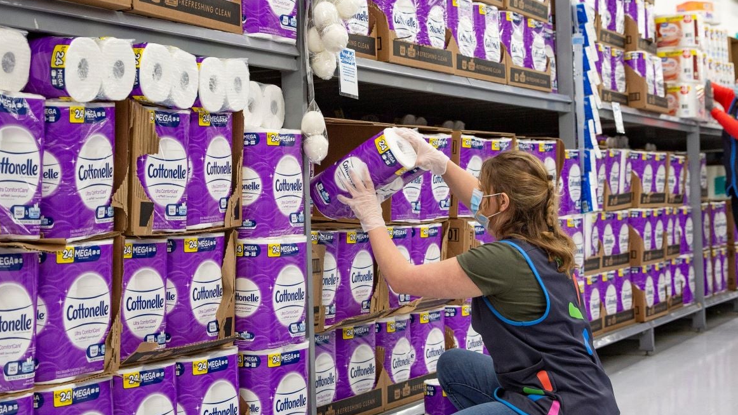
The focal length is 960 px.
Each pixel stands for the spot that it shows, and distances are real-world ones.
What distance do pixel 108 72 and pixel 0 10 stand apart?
0.86 feet

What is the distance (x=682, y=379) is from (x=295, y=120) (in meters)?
2.78

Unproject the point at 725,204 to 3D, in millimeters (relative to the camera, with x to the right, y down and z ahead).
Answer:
(2581, -23, 7158)

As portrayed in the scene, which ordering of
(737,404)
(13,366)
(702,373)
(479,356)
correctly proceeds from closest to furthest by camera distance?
(13,366) → (479,356) → (737,404) → (702,373)

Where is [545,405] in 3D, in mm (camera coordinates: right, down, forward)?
(460, 521, 2562)

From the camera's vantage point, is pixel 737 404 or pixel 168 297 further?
pixel 737 404

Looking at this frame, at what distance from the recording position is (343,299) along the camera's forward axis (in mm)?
3019

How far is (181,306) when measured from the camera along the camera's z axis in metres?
2.31

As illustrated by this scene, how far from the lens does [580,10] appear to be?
15.2 ft

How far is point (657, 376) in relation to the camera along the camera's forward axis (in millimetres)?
4806

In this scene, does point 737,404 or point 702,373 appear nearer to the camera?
point 737,404

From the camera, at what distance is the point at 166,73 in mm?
2180

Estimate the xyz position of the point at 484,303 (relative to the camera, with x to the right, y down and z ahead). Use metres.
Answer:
(0.31, 0.26, 2.66)

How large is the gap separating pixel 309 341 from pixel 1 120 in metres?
1.22

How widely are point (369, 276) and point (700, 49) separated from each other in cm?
412

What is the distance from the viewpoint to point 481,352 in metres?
3.66

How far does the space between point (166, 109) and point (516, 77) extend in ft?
7.43

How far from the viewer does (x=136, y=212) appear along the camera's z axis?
7.00ft

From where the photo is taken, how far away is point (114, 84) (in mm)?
2057

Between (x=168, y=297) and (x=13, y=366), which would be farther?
(x=168, y=297)

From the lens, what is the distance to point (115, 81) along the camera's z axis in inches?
81.1

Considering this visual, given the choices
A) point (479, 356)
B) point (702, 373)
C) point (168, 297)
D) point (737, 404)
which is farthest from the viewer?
point (702, 373)

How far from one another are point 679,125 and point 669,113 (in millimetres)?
290
